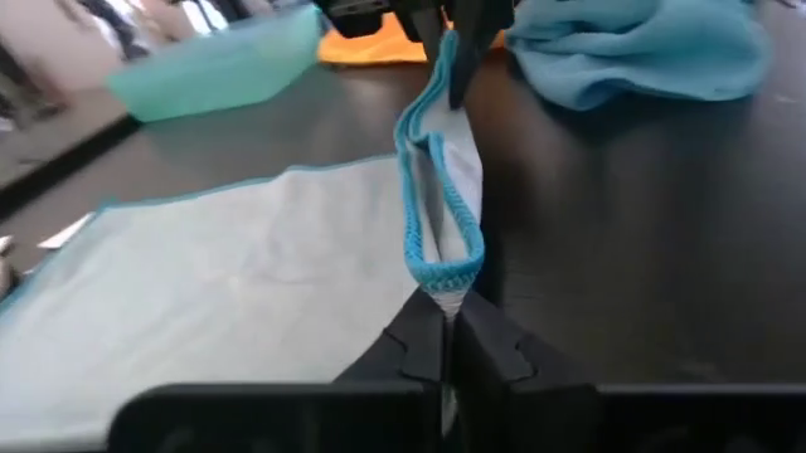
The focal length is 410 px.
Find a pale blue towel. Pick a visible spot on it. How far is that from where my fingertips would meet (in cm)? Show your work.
Where the fingertips would meet: pixel (444, 301), depth ≈ 11.0 cm
Pale blue towel: pixel (597, 48), depth ≈ 29.3 cm
Forward = object depth - fingertip depth = 29.3 - 11.0 = 18.3 cm
Right of the fingertips ≈ 12.8 cm
Down from the fingertips ≈ -15.1 cm
Distance = √(forward² + right² + down²) = √(18.3² + 12.8² + (-15.1)²) = 27.0 cm
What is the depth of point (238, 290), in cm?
21.9
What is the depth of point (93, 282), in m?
0.265
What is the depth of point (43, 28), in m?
2.582
